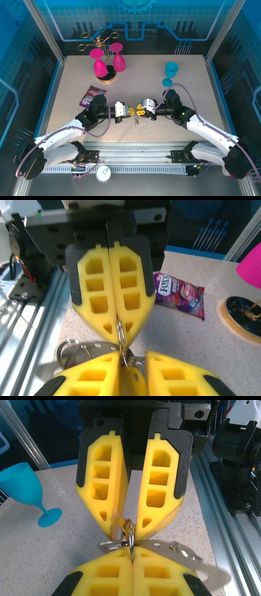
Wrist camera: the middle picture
Q: Move the end effector until it points at the key at (x=134, y=381) — how far in each direction, sideways and vertical?
A: Jog 0.1 cm to the right and 1.6 cm down.
Q: From where this photo was taken, how far away is the key at (x=134, y=381)?
A: Looks like 9.7 cm.
